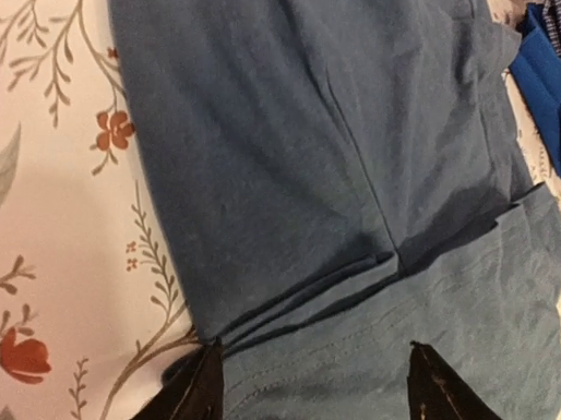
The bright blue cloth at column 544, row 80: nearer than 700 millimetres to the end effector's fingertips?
Yes.

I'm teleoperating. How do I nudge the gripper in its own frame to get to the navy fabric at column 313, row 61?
Left by 1 millimetre, then up by 67 millimetres, then forward by 80 millimetres.

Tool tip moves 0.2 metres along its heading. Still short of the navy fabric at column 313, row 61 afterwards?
No.

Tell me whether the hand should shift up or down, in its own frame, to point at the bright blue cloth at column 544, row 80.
Up.

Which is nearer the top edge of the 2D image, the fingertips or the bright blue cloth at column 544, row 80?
The bright blue cloth at column 544, row 80 is nearer the top of the 2D image than the fingertips.

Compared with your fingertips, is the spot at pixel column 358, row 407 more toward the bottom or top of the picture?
The spot at pixel column 358, row 407 is closer to the bottom edge than the fingertips.

